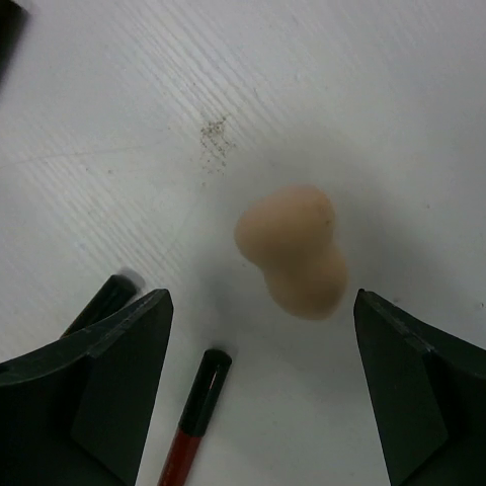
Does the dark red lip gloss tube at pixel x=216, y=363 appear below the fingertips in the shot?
Yes.
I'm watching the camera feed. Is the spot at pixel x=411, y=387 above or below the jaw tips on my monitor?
Below.
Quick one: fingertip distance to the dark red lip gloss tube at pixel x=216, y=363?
4.8 centimeters.
